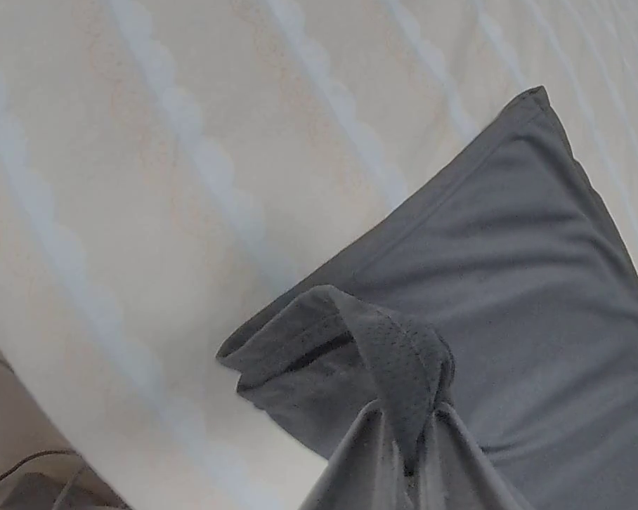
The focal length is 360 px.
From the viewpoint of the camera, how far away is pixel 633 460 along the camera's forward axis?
0.824ft

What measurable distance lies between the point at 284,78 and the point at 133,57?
77mm

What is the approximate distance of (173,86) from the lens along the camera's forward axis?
165 millimetres

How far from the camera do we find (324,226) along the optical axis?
0.19m

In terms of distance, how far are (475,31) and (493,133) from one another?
88 millimetres

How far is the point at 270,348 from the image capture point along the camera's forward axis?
15.7 cm

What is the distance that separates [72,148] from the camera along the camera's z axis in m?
0.15

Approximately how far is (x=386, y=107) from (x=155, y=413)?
0.20 m

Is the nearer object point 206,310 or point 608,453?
point 206,310

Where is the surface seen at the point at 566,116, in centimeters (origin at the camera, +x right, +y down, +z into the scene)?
(20.8, -11.8, 25.0)

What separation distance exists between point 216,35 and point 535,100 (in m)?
0.22

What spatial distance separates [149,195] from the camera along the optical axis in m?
0.16

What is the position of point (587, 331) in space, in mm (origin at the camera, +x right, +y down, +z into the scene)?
(204, 66, 232)

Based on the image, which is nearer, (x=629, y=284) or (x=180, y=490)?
(x=180, y=490)

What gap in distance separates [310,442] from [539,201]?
0.689ft

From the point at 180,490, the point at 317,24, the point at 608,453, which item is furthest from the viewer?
the point at 608,453

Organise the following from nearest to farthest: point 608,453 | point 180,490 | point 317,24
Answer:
point 180,490 → point 317,24 → point 608,453

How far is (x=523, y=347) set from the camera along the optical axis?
0.697 feet

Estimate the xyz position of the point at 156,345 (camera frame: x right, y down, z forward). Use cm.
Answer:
(-7.3, 4.0, 16.0)

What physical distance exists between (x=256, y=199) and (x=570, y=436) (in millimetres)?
279

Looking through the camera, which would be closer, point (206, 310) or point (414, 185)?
point (206, 310)

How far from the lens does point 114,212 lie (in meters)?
0.16

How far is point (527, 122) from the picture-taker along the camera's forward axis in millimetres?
219
